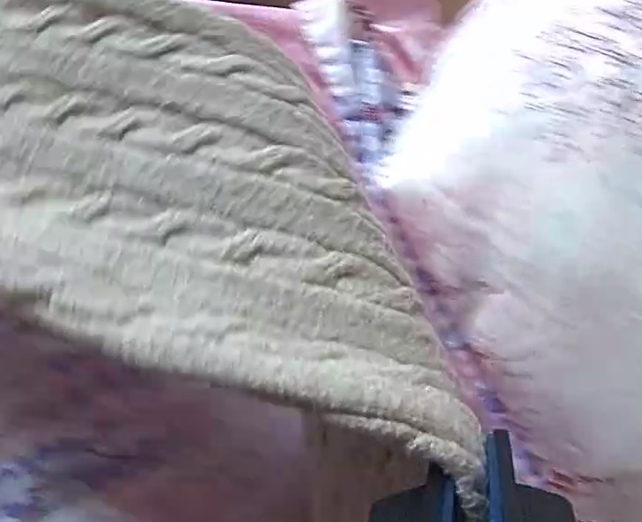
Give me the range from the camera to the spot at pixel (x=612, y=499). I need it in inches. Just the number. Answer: 9.3
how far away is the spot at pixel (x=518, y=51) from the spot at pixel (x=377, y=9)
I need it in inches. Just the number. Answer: 7.8
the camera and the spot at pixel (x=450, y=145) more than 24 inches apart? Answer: No
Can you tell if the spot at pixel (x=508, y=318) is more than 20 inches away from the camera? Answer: No
